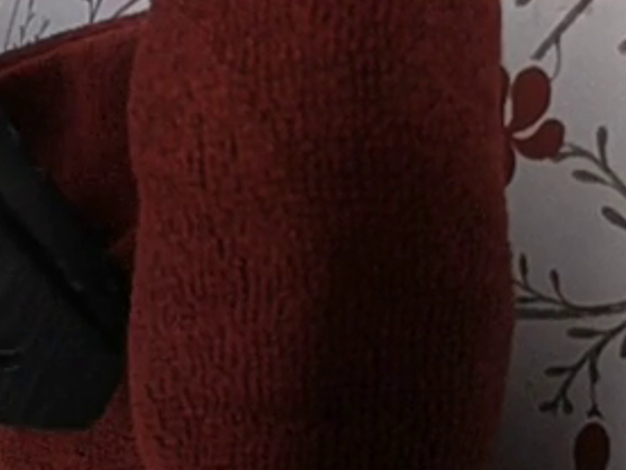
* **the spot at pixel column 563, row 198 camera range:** 4.2 inches
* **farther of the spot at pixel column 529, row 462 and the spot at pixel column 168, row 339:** the spot at pixel column 529, row 462
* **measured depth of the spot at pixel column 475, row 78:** 3.1 inches
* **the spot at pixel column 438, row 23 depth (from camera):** 3.0 inches
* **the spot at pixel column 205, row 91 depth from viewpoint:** 3.1 inches
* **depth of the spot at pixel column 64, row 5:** 7.1 inches
